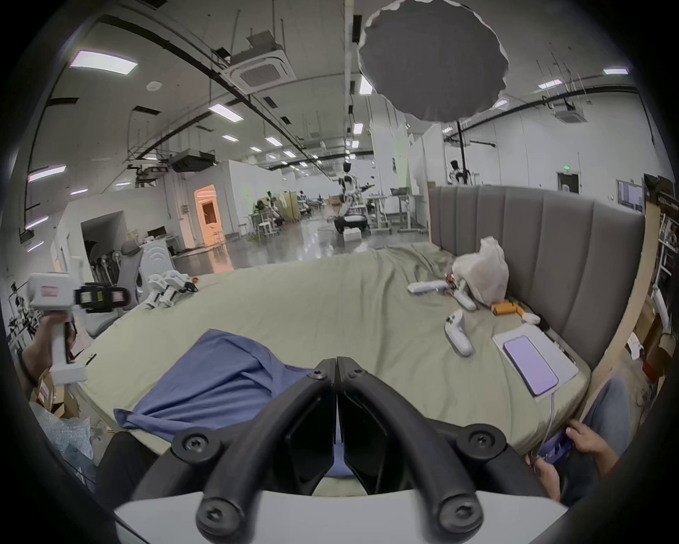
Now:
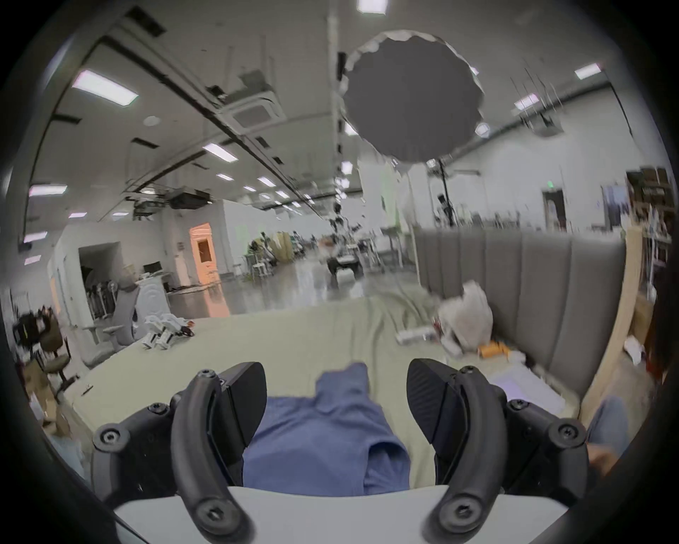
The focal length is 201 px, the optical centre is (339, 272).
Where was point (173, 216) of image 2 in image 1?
[177, 179]
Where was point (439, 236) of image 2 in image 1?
[456, 191]
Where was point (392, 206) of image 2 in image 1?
[403, 168]
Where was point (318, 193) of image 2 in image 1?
[326, 153]
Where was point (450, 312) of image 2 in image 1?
[465, 266]
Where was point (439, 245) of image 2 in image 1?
[454, 201]
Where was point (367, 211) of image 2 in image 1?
[377, 172]
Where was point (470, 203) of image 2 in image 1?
[483, 174]
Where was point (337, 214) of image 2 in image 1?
[347, 172]
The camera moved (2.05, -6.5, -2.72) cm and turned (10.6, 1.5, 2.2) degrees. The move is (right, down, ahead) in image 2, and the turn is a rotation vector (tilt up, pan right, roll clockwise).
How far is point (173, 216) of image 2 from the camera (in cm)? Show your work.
In image 1: (177, 179)
Lens distortion: too large to triangulate
Depth by eye: about 593.9 cm
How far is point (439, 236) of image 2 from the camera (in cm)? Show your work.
In image 1: (456, 191)
Lens distortion: too large to triangulate
Depth by eye: about 88.4 cm
